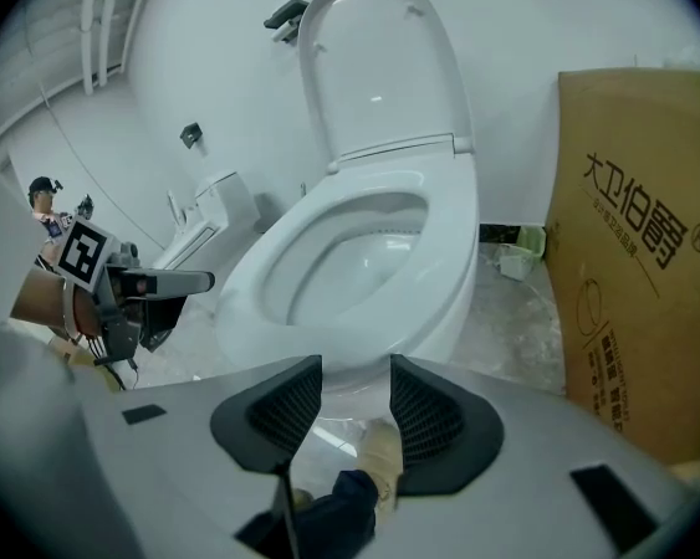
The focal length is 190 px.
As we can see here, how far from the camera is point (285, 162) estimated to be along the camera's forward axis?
2.850 feet

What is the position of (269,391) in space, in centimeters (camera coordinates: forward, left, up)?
(6.6, 3.2, -4.5)

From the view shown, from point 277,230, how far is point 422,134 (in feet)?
1.279

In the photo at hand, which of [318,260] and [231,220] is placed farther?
[231,220]

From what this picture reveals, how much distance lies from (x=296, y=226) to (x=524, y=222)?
2.775 feet

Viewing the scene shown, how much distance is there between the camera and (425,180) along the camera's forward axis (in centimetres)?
28.9

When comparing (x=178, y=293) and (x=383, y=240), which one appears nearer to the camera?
(x=178, y=293)

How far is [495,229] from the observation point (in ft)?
2.161

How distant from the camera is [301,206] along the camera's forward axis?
0.386 meters

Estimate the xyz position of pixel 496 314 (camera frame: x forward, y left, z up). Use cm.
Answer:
(52.0, -47.8, -12.3)

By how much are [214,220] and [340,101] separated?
96.3 cm

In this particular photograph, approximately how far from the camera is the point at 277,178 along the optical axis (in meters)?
0.973

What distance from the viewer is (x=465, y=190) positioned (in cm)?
21.6

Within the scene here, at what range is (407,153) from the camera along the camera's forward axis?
36.3 centimetres

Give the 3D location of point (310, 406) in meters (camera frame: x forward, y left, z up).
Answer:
(0.095, 0.022, -0.072)

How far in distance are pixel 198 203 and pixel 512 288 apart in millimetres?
1694

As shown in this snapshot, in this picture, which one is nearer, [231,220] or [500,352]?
[500,352]

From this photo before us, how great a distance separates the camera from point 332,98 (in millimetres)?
371

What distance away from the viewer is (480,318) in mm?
536

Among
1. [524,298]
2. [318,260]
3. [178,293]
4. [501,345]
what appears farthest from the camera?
[524,298]

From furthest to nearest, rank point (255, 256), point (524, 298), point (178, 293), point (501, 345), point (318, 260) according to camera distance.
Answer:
point (524, 298), point (501, 345), point (318, 260), point (255, 256), point (178, 293)

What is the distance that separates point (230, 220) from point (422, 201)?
96.7 cm

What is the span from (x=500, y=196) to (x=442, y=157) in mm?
447
